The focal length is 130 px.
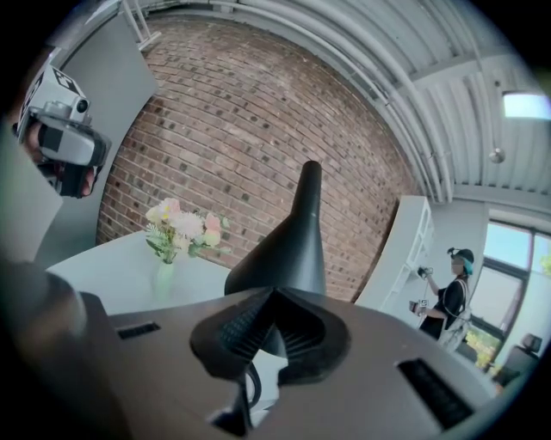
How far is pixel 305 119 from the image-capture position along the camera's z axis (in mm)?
688

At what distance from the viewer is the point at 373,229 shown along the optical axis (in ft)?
3.390

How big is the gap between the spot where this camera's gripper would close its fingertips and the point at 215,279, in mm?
640

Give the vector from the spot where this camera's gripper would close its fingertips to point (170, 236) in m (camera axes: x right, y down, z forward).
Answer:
(-0.216, -0.019, 0.125)

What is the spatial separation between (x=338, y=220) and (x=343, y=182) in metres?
0.275

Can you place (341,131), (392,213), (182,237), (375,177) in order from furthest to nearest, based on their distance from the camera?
(392,213), (375,177), (341,131), (182,237)

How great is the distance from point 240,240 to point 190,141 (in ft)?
1.960

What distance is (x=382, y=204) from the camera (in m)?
1.028

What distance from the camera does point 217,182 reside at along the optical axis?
0.619 metres

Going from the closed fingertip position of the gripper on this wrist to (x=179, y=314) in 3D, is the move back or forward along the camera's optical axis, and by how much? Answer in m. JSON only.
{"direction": "back", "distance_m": 0.056}

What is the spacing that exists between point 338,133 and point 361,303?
1482 mm

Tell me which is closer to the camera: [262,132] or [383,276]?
[262,132]

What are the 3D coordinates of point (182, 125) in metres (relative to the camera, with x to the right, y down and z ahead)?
(-0.492, -0.509, 0.508)

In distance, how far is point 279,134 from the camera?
0.663 meters

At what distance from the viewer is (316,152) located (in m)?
0.747

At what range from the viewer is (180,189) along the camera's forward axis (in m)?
0.569

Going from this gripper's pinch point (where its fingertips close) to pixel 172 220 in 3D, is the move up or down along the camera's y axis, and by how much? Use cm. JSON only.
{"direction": "up", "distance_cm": 5.4}

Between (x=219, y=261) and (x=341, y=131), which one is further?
(x=341, y=131)

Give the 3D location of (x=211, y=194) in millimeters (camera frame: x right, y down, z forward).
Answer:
(-331, -134, 621)

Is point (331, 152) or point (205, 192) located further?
point (331, 152)

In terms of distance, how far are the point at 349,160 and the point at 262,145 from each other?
63.9 centimetres

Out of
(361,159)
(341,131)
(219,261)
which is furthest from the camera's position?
(361,159)

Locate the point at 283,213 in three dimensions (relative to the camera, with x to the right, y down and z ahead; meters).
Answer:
(0.045, -0.042, 0.751)

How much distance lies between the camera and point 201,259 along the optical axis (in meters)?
0.625

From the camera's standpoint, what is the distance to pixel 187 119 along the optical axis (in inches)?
20.02

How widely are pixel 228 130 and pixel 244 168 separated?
0.745 ft

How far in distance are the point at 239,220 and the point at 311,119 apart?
776mm
